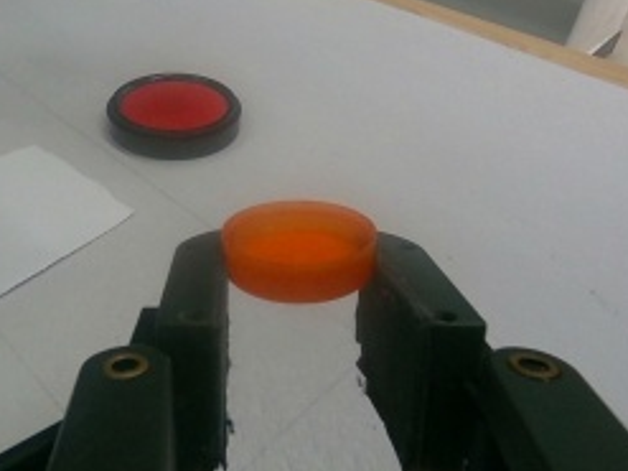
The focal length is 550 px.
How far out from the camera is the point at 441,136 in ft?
1.018

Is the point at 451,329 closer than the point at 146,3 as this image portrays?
Yes

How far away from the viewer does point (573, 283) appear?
0.233 metres

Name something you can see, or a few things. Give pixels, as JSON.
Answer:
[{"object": "shallow orange cap", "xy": [298, 250]}]

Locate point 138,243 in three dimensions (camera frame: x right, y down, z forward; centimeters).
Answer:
(-7.1, 0.3, 21.6)

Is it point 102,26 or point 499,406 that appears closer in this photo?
point 499,406

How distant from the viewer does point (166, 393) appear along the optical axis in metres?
0.062

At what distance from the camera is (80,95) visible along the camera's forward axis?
0.299m

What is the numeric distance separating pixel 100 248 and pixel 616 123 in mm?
299

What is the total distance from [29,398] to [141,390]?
0.122m

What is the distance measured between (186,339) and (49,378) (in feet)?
0.390

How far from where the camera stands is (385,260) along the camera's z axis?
9.3 cm

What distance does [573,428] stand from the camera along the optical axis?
6.1cm

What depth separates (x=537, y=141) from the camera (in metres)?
0.318

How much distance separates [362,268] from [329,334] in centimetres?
10.6

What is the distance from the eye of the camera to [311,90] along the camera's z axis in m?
0.335

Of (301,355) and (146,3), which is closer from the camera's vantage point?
(301,355)

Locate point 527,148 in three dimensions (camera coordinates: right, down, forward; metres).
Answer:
(0.112, -0.046, 0.311)
